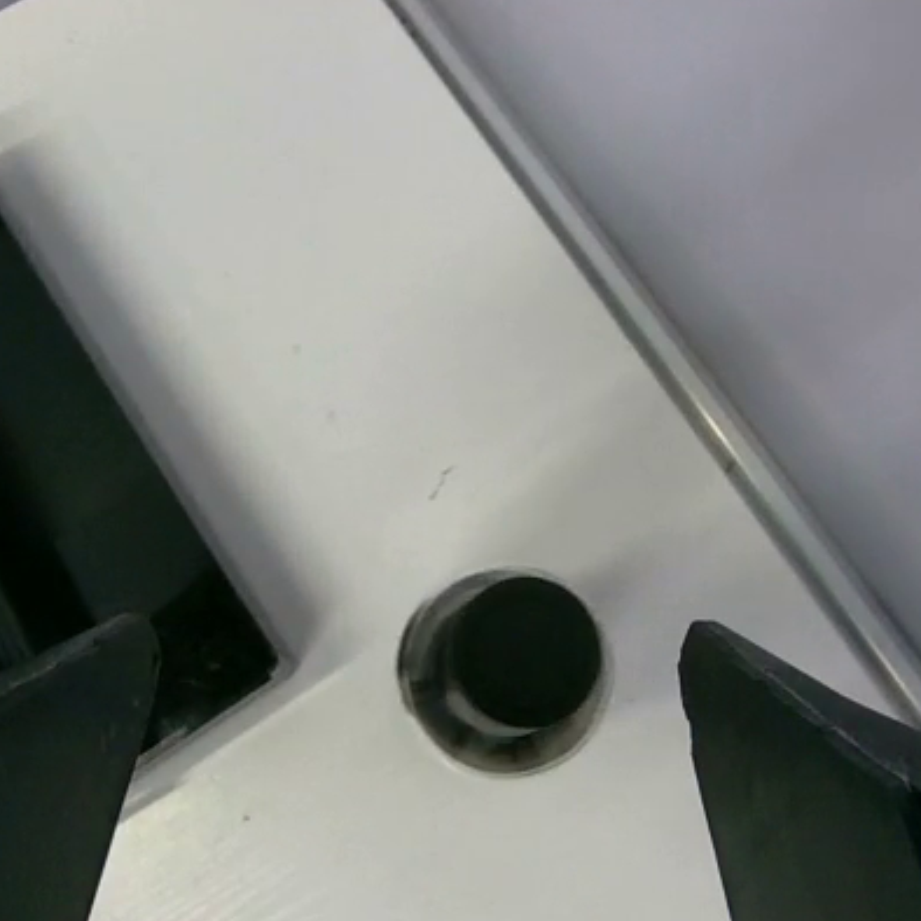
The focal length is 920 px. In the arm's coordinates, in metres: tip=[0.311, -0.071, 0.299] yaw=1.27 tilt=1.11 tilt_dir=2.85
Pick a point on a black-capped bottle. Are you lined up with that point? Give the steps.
Black-capped bottle: at (501, 672)
Where the gripper would land if lowered straight down: (429, 661)
Gap right in the picture ≈ 0.015 m
Gap up in the picture ≈ -0.003 m
Picture right, in the arm's axes = (cos(yaw), sin(yaw)) = (cos(1.27), sin(1.27)) = (0.296, 0.955)
Picture up, in the arm's axes = (-sin(yaw), cos(yaw)) = (-0.955, 0.296)
Move = gap right × picture right + gap up × picture up = 0.015 × (0.296, 0.955) + (-0.003) × (-0.955, 0.296) = (0.007, 0.013) m
New position = tip + move = (0.311, -0.071) + (0.007, 0.013) = (0.318, -0.058) m
Distance to move = √(0.007² + 0.013²) = 0.015 m
Lined up (within 0.02 m)? 0.015 < 0.02, so yes
